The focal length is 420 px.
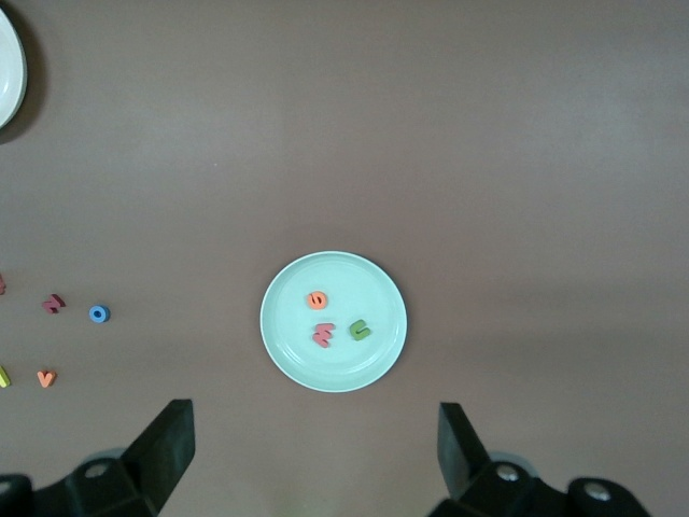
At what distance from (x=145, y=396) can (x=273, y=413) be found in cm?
19.7

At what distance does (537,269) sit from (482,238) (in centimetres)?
8.6

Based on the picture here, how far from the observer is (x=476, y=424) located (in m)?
0.60

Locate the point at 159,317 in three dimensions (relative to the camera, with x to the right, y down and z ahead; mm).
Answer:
(-271, 83, 601)

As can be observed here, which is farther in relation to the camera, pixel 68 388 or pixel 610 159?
pixel 68 388

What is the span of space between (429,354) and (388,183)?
0.801ft

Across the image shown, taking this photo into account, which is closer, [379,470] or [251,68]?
[251,68]

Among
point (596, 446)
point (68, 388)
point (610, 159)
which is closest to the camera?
point (610, 159)

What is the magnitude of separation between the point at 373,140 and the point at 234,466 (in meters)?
0.53

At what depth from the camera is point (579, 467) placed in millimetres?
599

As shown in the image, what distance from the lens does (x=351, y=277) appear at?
22.34 inches

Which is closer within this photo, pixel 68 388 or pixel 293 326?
pixel 293 326

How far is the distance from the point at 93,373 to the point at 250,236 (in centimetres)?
32.7

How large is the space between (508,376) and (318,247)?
1.058 feet

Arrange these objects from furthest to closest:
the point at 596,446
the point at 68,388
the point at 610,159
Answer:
the point at 68,388
the point at 596,446
the point at 610,159

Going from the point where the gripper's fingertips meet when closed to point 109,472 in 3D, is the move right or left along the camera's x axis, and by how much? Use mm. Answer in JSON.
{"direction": "left", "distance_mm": 50}

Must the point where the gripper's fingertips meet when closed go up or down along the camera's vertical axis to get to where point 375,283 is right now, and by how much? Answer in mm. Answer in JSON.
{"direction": "up", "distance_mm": 28}

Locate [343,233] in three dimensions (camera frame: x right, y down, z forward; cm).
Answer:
(-0.4, -3.6, 56.4)

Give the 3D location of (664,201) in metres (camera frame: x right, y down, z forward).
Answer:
(0.410, -0.075, 0.532)

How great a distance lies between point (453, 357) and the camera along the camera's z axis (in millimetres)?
583

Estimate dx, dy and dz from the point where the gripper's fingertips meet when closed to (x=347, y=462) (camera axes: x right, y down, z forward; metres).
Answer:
(0.011, 0.244, 0.458)

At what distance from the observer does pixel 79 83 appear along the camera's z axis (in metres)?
0.55

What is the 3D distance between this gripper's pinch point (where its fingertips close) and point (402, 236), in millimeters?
415

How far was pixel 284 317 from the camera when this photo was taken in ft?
1.91

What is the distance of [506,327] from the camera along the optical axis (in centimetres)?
57.2

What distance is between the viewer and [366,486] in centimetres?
62.6

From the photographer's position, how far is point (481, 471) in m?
0.11
